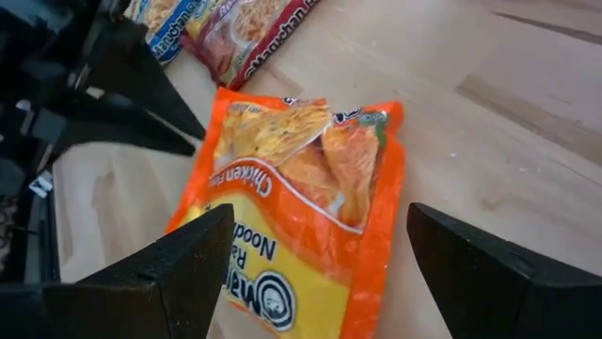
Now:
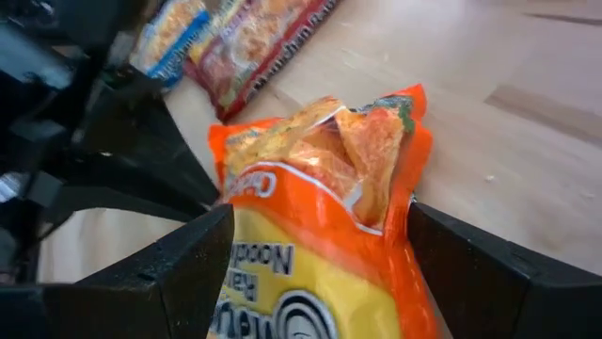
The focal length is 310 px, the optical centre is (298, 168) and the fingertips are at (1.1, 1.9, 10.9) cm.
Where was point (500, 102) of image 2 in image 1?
[467, 91]
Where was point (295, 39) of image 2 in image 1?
[291, 19]
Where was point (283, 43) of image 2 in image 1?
[280, 24]
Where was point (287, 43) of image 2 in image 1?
[283, 24]
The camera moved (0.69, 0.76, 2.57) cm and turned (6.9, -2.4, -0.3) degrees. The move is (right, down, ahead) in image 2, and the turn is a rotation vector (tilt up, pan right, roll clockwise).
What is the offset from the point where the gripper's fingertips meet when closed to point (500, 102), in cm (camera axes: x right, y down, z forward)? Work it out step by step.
Match in image 1: (467, 91)
Lens distortion: small
Corrected for the turn = (467, 91) rotated by (-6.9, 2.4, 0.3) degrees = (481, 129)
Parallax in y = 129 − 102 = 27 px
Pixels from centre = 129 − 168 = -39 px
Depth = (focal length × move down − pixels from centre × move ahead) / parallax = (310 × 0.76 − (-39) × 2.57) / 27 = (235.6 − (-100.23)) / 27 = 335.83 / 27 = 12.4 cm
Right of the camera = (x − centre x) × depth / focal length = (500 − 298) × 12.4 / 310 = 8.1 cm
Down from the camera = (y − centre y) × depth / focal length = (102 − 168) × 12.4 / 310 = -2.6 cm
From the fingertips = (right, down, depth) − fingertips = (8.1, -2.6, 12.4) − (1.1, 1.9, 10.9) = (7.0, -4.5, 1.5) cm
Would the fingertips close on that exact spot? no
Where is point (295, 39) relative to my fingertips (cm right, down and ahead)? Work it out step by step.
Match in image 1: (291, 19)
Lens distortion: small
Corrected for the turn = (291, 19) rotated by (-6.9, 2.4, 0.3) degrees = (305, 63)
Parallax in y = 63 − 39 = 24 px
Pixels from centre = 63 − 168 = -105 px
Depth = (focal length × move down − pixels from centre × move ahead) / parallax = (310 × 0.76 − (-105) × 2.57) / 24 = (235.6 − (-269.85)) / 24 = 505.45 / 24 = 21.1 cm
Right of the camera = (x − centre x) × depth / focal length = (295 − 298) × 21.1 / 310 = -0.2 cm
Down from the camera = (y − centre y) × depth / focal length = (39 − 168) × 21.1 / 310 = -8.8 cm
From the fingertips = (right, down, depth) − fingertips = (-0.2, -8.8, 21.1) − (1.1, 1.9, 10.9) = (-1.3, -10.7, 10.2) cm
Would the fingertips close on that exact spot? no
